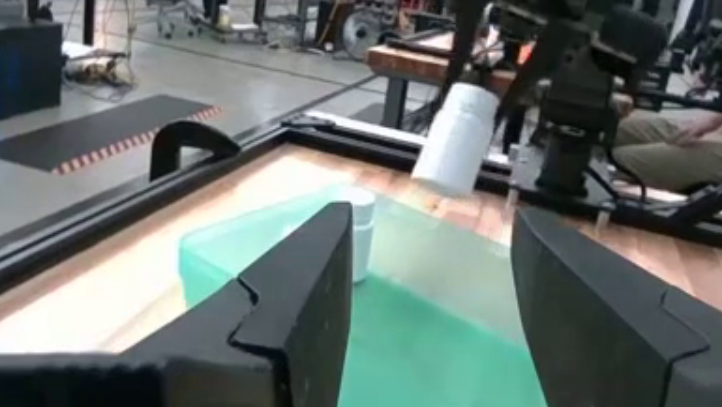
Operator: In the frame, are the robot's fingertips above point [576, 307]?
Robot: Yes.
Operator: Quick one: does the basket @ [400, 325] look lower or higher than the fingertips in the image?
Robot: Lower.
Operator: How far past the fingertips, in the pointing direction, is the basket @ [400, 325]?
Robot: Around 29.0 cm.
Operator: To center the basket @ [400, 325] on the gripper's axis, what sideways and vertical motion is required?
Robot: Right by 0.1 cm, down by 24.2 cm.
